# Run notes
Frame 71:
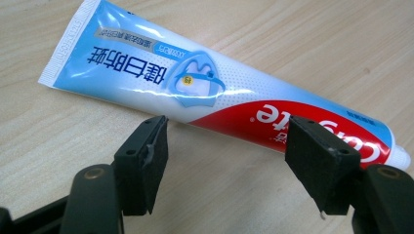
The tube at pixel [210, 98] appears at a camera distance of 4in.
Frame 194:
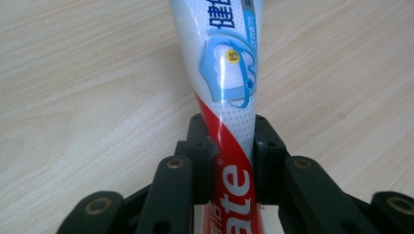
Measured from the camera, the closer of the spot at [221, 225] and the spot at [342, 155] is the spot at [221, 225].
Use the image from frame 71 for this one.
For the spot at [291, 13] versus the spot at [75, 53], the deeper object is the spot at [291, 13].
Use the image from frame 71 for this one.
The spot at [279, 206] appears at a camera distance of 5in.
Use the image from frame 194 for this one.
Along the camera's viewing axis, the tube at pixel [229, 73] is 3in out.
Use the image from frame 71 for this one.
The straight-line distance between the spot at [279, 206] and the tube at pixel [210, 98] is 3in.
